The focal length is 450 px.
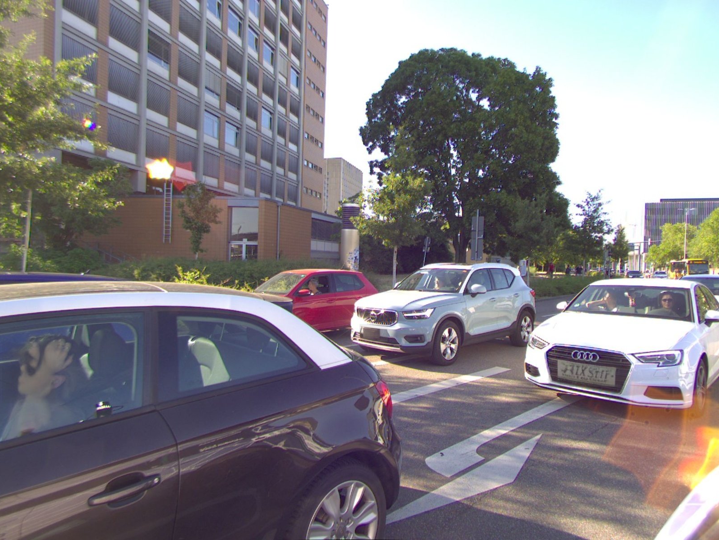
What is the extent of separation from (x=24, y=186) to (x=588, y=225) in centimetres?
3326

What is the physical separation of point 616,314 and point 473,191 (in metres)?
30.9

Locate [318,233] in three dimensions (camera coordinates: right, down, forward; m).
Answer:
(-3.15, -2.69, 34.60)

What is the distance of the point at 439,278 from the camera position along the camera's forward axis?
906 centimetres

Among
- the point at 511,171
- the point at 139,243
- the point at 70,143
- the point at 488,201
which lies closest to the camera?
the point at 70,143

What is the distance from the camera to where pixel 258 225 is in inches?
1068

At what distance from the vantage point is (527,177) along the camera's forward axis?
31802 mm

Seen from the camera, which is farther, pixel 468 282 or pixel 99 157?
pixel 99 157

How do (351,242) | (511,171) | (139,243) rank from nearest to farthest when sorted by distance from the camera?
(351,242) < (139,243) < (511,171)

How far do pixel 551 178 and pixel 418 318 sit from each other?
3072cm

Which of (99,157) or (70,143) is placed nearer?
(70,143)

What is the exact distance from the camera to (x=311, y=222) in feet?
108

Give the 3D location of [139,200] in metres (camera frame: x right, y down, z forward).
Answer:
(-14.32, -4.31, 28.81)

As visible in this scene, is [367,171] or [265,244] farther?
[265,244]

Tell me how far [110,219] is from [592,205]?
105 ft

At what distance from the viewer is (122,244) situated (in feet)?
95.4

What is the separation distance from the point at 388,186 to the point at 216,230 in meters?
15.9

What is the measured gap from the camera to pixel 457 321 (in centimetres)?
731

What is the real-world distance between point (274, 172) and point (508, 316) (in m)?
46.9

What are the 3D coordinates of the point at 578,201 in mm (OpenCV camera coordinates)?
(16159, -4848, 33143)

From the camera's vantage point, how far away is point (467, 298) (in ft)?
24.8

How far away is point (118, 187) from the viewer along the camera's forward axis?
2470 centimetres

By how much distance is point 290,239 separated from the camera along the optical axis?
30.1 m
